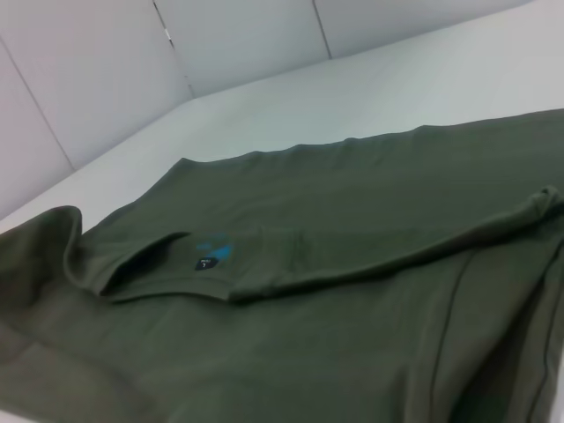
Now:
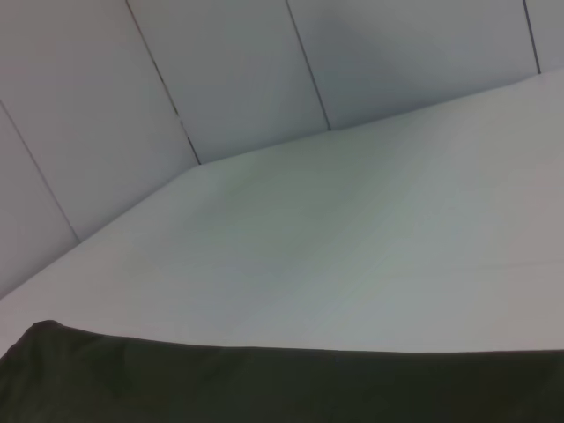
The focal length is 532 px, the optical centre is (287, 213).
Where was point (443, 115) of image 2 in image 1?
[449, 39]
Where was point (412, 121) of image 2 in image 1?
[417, 46]
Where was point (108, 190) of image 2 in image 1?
[104, 121]
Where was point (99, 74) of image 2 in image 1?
out of view
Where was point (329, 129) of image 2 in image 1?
[330, 57]
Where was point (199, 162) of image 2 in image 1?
[194, 96]
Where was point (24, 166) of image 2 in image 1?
[17, 92]
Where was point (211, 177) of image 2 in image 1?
[209, 109]
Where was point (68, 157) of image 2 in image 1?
[61, 84]
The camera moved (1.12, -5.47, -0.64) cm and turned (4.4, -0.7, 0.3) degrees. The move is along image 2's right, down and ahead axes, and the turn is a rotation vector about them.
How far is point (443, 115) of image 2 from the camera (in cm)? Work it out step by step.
In image 1: (449, 39)
Lens distortion: small
With the camera's turn undone = (449, 39) rotated by (-4.4, 0.7, -0.3) degrees = (452, 82)
Shift in y = 82 - 115 = -33 px
Pixels from centre = 82 - 213 = -131 px
Depth = (focal length * move down - pixels from centre * move ahead) / shift = (532 * (-5.47) - (-131) * (-0.64)) / (-33) = (-2910.04 - 83.84) / (-33) = -2993.88 / (-33) = 90.7 cm
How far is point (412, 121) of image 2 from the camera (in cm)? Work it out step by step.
In image 1: (417, 46)
Lens distortion: small
With the camera's turn undone = (417, 46) rotated by (-4.4, 0.7, -0.3) degrees = (420, 89)
Shift in y = 89 - 121 = -32 px
Pixels from centre = 89 - 213 = -124 px
Depth = (focal length * move down - pixels from centre * move ahead) / shift = (532 * (-5.47) - (-124) * (-0.64)) / (-32) = (-2910.04 - 79.36) / (-32) = -2989.4 / (-32) = 93.4 cm
